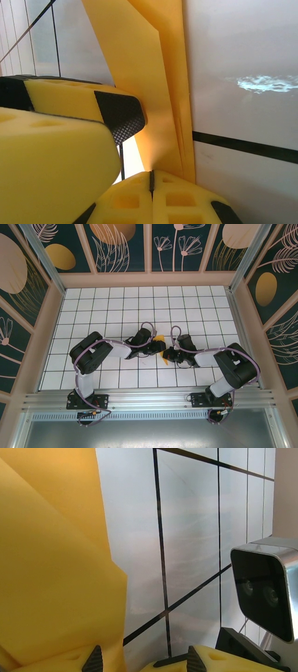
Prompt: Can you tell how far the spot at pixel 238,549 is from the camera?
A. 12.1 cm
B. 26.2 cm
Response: A. 12.1 cm

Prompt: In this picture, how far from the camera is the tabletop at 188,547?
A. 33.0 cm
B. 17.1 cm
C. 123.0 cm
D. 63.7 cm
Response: B. 17.1 cm

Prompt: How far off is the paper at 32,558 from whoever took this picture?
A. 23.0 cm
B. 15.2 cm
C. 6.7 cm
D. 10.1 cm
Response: C. 6.7 cm

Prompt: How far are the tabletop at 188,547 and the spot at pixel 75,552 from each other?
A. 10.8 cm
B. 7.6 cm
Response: A. 10.8 cm

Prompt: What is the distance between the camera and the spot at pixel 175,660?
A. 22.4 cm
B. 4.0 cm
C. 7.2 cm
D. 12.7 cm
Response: D. 12.7 cm

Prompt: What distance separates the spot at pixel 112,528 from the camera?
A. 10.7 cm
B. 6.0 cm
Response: A. 10.7 cm

